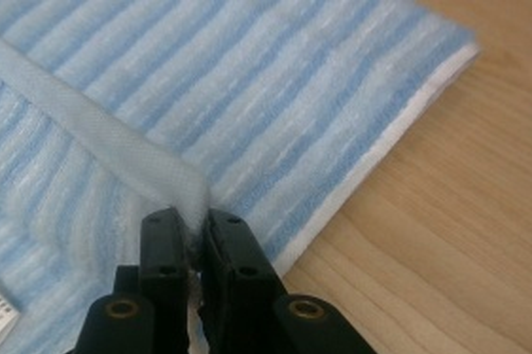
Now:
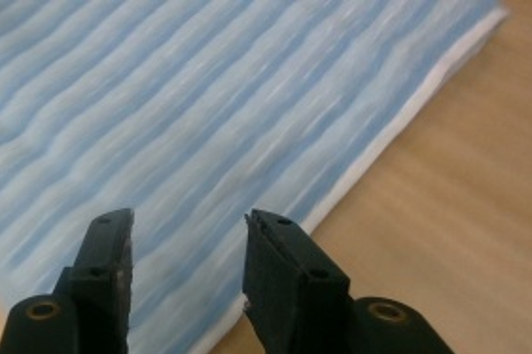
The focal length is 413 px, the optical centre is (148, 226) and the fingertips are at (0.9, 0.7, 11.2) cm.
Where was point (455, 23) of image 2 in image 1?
[441, 43]
